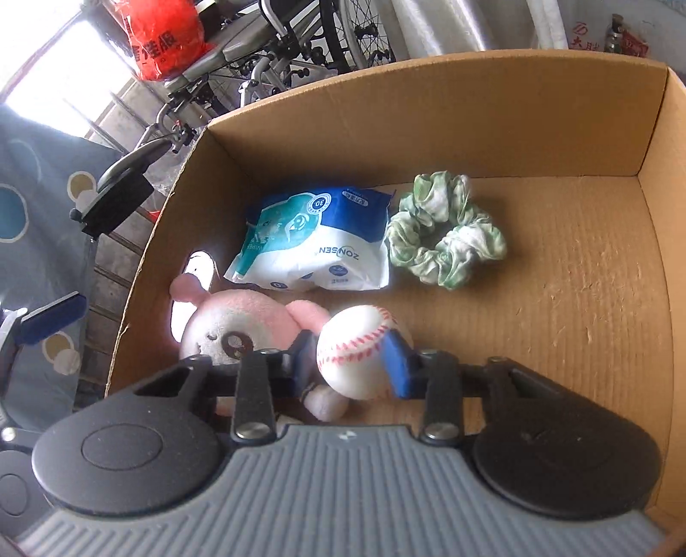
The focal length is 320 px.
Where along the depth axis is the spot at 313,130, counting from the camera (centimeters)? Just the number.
23.3
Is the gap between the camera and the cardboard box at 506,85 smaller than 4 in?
no
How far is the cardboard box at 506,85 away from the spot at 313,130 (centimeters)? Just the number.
14.6
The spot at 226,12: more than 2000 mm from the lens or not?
no
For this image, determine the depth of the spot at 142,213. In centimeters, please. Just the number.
122.6
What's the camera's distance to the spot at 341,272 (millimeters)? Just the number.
222
